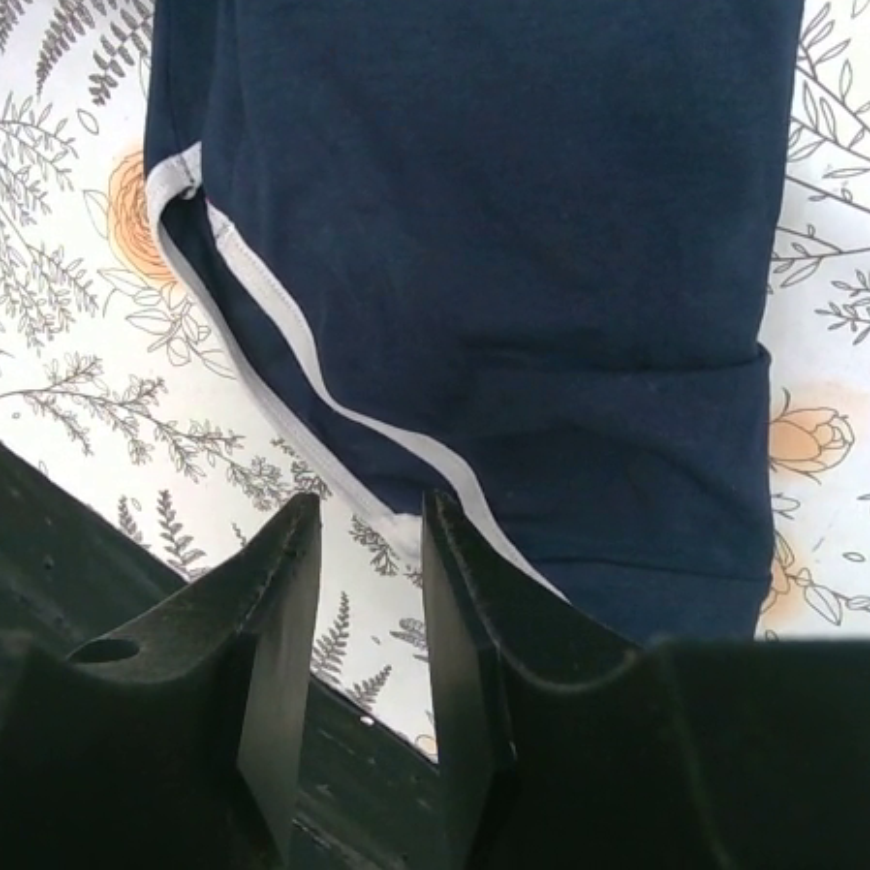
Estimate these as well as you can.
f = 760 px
Looking at the image, how far left or right of the fingertips is the navy cloth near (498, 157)?
(1) 3 cm to the right (2) 3 cm to the left
1
Along the gripper's pointing direction, would the navy cloth lie beyond a 10 cm advance?
(1) No (2) Yes
1
